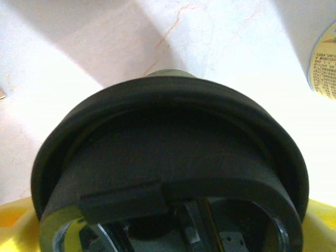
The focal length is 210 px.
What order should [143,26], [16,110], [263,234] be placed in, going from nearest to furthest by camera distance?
1. [263,234]
2. [143,26]
3. [16,110]

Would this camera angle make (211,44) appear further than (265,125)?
Yes

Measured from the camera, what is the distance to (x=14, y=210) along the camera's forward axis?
7.5cm

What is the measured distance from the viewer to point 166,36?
0.15 m

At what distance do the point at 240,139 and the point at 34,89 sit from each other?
17.5cm

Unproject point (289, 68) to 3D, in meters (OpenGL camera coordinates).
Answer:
(0.097, 0.045, -0.162)

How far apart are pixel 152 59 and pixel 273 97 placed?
0.341 feet

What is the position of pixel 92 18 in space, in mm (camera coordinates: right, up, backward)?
(-54, 78, -149)

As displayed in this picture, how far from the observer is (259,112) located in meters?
0.06

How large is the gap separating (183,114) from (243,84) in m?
0.12

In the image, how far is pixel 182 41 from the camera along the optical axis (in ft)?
0.51

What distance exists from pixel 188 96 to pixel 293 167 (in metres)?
0.04

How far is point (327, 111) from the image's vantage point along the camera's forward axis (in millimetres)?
176

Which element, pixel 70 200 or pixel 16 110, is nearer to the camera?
pixel 70 200

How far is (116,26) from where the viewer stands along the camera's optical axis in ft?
0.49

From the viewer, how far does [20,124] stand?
0.601 feet

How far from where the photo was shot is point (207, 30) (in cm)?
15.1

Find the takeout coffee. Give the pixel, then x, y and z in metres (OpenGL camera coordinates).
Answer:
(168, 130), at (0.000, -0.001, -0.060)
